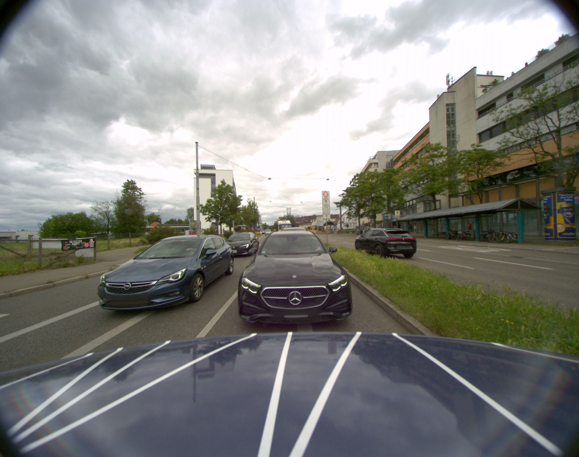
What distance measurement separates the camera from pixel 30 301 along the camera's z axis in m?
5.34

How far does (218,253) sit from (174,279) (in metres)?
2.21

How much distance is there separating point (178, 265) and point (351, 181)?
40.5 metres

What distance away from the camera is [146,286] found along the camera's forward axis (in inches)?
145

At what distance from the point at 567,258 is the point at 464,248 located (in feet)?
18.0

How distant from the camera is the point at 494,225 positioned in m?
28.7

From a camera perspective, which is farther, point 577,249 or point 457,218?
point 457,218

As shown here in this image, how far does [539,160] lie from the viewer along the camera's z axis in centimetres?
2253

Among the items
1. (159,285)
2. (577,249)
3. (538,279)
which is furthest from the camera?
(577,249)

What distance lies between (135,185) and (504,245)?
70.4 m

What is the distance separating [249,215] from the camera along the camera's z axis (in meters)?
43.1

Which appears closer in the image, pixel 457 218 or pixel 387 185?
pixel 457 218

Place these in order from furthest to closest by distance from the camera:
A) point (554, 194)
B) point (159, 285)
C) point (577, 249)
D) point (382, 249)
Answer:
point (554, 194) → point (577, 249) → point (382, 249) → point (159, 285)

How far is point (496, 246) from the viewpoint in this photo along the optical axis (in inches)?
629

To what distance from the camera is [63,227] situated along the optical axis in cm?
3634

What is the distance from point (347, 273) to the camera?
21.9 feet

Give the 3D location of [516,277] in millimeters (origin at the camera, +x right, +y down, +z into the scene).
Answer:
(7781, 1599, 6994)

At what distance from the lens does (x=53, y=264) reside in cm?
850

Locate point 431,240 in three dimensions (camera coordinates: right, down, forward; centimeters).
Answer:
(1634, 111, 2364)

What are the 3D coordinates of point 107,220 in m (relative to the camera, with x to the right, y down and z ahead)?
(-40.56, -2.24, 44.92)

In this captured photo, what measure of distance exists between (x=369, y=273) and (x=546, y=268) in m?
9.37

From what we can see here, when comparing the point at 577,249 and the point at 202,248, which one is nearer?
the point at 202,248

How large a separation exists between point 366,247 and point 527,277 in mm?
6178
